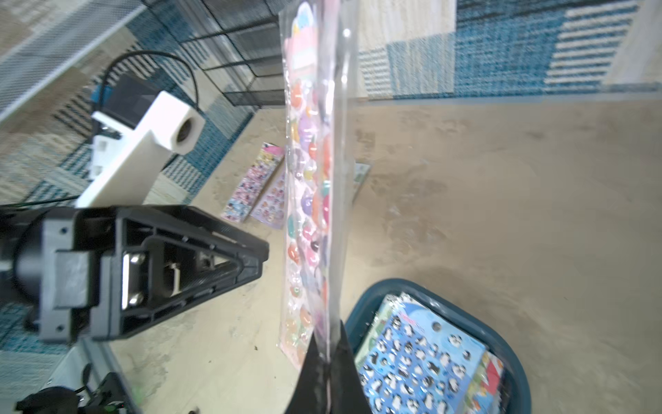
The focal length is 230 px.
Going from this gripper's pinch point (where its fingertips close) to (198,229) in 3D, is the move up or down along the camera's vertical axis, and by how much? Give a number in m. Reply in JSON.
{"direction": "up", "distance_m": 0.037}

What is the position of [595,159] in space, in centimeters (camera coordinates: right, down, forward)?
(36.5, -5.8, 31.5)

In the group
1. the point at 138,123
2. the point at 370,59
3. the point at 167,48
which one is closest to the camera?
the point at 138,123

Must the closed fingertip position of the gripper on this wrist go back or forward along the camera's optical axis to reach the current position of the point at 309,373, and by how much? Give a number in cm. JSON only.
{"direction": "back", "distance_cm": 2.7}

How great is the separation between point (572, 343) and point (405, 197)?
248mm

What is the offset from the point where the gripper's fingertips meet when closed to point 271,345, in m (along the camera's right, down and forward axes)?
(-0.088, 0.156, 0.272)

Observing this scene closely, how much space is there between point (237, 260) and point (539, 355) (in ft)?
1.049

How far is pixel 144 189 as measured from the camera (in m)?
0.163

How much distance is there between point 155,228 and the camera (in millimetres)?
133

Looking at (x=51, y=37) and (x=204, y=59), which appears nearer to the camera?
(x=51, y=37)

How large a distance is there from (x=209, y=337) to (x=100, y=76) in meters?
0.589

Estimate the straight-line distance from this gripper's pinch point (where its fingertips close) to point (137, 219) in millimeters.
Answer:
117

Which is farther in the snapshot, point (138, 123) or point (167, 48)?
point (167, 48)

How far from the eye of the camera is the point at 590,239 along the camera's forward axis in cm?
27.5

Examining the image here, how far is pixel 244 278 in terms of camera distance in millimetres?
153

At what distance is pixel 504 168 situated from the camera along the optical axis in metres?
0.359

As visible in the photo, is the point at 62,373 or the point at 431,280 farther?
the point at 62,373

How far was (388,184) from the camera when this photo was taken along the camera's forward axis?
1.414ft

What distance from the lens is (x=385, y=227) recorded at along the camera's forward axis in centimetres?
39.0

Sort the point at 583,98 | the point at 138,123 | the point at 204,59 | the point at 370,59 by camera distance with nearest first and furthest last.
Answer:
the point at 138,123, the point at 583,98, the point at 370,59, the point at 204,59

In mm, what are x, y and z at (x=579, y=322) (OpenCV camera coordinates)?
(268, 116, 246)

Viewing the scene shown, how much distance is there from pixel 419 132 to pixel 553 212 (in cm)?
24.2

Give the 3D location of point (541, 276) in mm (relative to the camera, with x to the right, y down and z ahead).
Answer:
(256, 80, 277)

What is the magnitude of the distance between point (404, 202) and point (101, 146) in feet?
1.230

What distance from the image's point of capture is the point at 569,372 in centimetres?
23.1

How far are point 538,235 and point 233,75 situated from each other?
852mm

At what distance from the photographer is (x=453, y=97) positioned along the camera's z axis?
0.498 m
